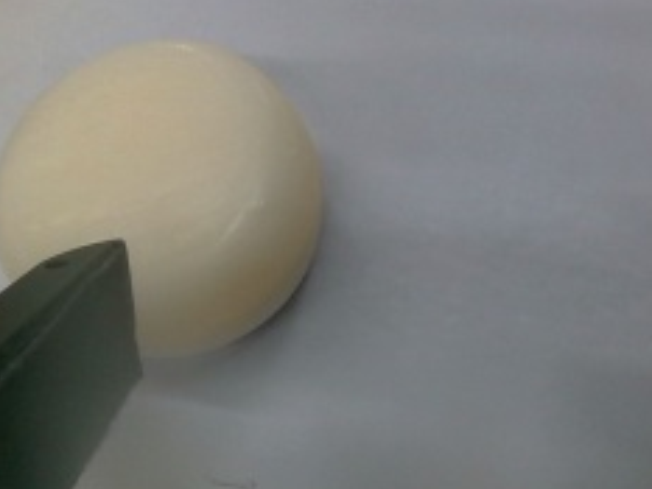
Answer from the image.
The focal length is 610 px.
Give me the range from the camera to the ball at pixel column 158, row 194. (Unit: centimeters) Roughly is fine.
12 centimeters

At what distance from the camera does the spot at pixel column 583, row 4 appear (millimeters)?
158 millimeters

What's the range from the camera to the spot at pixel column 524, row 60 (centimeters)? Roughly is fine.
16 centimeters

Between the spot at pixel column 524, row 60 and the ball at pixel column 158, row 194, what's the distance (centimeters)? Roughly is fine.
10 centimeters

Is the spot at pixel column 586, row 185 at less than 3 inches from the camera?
Nope

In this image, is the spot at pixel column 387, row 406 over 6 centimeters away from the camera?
Yep

